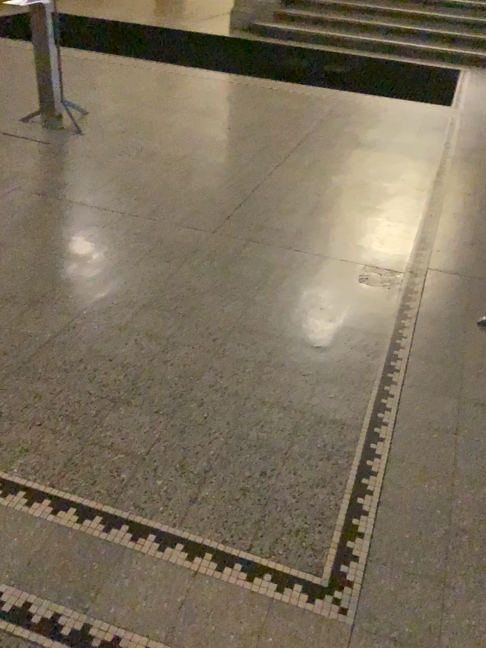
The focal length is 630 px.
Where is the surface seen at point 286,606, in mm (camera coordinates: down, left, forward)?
(684, -106, 1526)

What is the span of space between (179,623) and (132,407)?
2.60 feet

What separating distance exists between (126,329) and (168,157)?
2.06 meters

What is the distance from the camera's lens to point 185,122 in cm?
494

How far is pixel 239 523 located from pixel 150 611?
0.34 metres

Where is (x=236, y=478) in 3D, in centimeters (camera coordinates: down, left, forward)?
(46, 2, 187)

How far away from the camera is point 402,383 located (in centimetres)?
233

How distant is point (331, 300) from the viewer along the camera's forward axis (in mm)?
2790

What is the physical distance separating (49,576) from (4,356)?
967mm

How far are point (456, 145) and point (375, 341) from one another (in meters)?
2.99

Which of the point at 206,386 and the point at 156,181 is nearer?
the point at 206,386

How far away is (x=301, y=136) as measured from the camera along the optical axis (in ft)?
15.9

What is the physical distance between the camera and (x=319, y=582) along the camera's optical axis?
1586 mm

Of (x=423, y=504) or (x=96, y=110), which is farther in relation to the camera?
(x=96, y=110)

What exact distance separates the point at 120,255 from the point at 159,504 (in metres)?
1.53

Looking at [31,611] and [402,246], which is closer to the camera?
[31,611]

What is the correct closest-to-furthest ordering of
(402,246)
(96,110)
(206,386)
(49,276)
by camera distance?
(206,386) < (49,276) < (402,246) < (96,110)

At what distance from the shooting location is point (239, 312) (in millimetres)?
2662

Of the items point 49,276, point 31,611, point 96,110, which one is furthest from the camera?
point 96,110

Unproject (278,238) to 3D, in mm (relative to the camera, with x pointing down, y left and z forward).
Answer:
(-450, -182, 3282)

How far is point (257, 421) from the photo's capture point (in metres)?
2.09

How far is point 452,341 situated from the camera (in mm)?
2579

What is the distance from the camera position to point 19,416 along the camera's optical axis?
204cm
